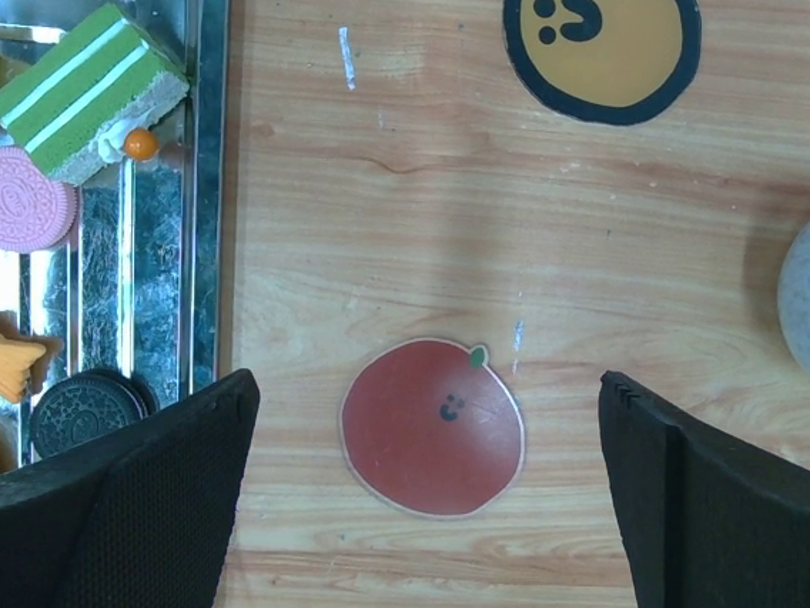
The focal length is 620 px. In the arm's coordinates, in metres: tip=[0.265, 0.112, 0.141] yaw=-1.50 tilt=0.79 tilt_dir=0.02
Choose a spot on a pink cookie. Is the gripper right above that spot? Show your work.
Pink cookie: pixel (16, 206)
Spot straight below the gripper: (426, 329)
Gap right in the image ≈ -0.172 m
Gap up in the image ≈ 0.053 m
Image right, in the arm's axes = (cos(yaw), sin(yaw)) = (cos(-1.50), sin(-1.50)) = (0.071, -0.997)
Image up, in the arm's axes = (-sin(yaw), cos(yaw)) = (0.997, 0.071)
Move = gap right * image right + gap up * image up = -0.172 * (0.071, -0.997) + 0.053 * (0.997, 0.071) = (0.041, 0.175) m
Target = tip + move = (0.265, 0.112) + (0.041, 0.175) = (0.306, 0.287) m
Distance to move = sqrt(0.041^2 + 0.175^2) = 0.180 m
Lined up (within 0.02 m)? 0.180 >= 0.02, so no
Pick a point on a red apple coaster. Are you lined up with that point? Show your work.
Red apple coaster: pixel (431, 418)
Spot straight below the gripper: (426, 329)
Gap right in the image ≈ 0.003 m
Gap up in the image ≈ -0.042 m
Image right, in the arm's axes = (cos(yaw), sin(yaw)) = (cos(-1.50), sin(-1.50)) = (0.071, -0.997)
Image up, in the arm's axes = (-sin(yaw), cos(yaw)) = (0.997, 0.071)
Move = gap right * image right + gap up * image up = 0.003 * (0.071, -0.997) + (-0.042) * (0.997, 0.071) = (-0.042, -0.006) m
Target = tip + move = (0.265, 0.112) + (-0.042, -0.006) = (0.223, 0.106) m
Distance to move = sqrt((-0.042)^2 + (-0.006)^2) = 0.042 m
Lined up (within 0.02 m)? 0.042 >= 0.02, so no
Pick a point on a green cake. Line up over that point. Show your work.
Green cake: pixel (104, 84)
Spot straight below the gripper: (426, 329)
Gap right in the image ≈ -0.122 m
Gap up in the image ≈ 0.097 m
Image right, in the arm's axes = (cos(yaw), sin(yaw)) = (cos(-1.50), sin(-1.50)) = (0.071, -0.997)
Image up, in the arm's axes = (-sin(yaw), cos(yaw)) = (0.997, 0.071)
Move = gap right * image right + gap up * image up = -0.122 * (0.071, -0.997) + 0.097 * (0.997, 0.071) = (0.088, 0.129) m
Target = tip + move = (0.265, 0.112) + (0.088, 0.129) = (0.353, 0.241) m
Distance to move = sqrt(0.088^2 + 0.129^2) = 0.156 m
Lined up before the move (within 0.02 m)? 0.156 >= 0.02, so no
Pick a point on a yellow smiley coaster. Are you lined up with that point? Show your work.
Yellow smiley coaster: pixel (603, 27)
Spot straight below the gripper: (426, 329)
Gap right in the image ≈ 0.078 m
Gap up in the image ≈ 0.133 m
Image right, in the arm's axes = (cos(yaw), sin(yaw)) = (cos(-1.50), sin(-1.50)) = (0.071, -0.997)
Image up, in the arm's axes = (-sin(yaw), cos(yaw)) = (0.997, 0.071)
Move = gap right * image right + gap up * image up = 0.078 * (0.071, -0.997) + 0.133 * (0.997, 0.071) = (0.138, -0.068) m
Target = tip + move = (0.265, 0.112) + (0.138, -0.068) = (0.403, 0.044) m
Distance to move = sqrt(0.138^2 + (-0.068)^2) = 0.154 m
Lined up (within 0.02 m)? 0.154 >= 0.02, so no
